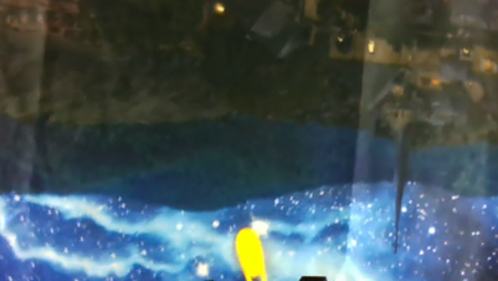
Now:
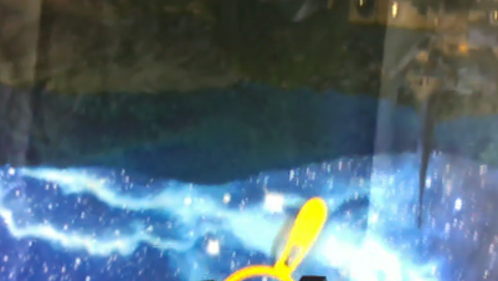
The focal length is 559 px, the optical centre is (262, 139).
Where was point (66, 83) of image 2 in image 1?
[68, 116]
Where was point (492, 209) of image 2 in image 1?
[463, 235]
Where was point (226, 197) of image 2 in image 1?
[215, 223]
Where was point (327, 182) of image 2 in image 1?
[309, 209]
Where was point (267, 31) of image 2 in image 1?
[254, 68]
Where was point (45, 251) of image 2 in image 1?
[46, 272]
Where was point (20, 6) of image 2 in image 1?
[25, 45]
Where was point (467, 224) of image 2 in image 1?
[440, 249]
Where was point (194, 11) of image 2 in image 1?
[186, 50]
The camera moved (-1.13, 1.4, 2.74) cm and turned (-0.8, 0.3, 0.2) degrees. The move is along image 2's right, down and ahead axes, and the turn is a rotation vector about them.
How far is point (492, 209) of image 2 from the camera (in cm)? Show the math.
Same point in image 1: (463, 235)
Lens distortion: small
With the camera's turn undone = (463, 235) rotated by (0.8, -0.3, -0.2) degrees = (460, 226)
Disparity in x = 460 - 492 = -32 px
Pixels from centre = 460 - 262 = 198 px
Depth = (focal length × move right - pixels from centre × move ahead) / disparity = (559 × (-1.13) - 198 × 2.74) / (-32) = (-631.67 - 542.52) / (-32) = -1174.19 / (-32) = 36.7 cm
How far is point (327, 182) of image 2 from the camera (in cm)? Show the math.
Same point in image 1: (309, 209)
Lens distortion: small
With the camera's turn undone = (309, 209) rotated by (0.8, -0.3, -0.2) degrees = (306, 201)
Disparity in x = 306 - 327 = -21 px
Pixels from centre = 306 - 262 = 44 px
Depth = (focal length × move right - pixels from centre × move ahead) / disparity = (559 × (-1.13) - 44 × 2.74) / (-21) = (-631.67 - 120.56) / (-21) = -752.23 / (-21) = 35.8 cm
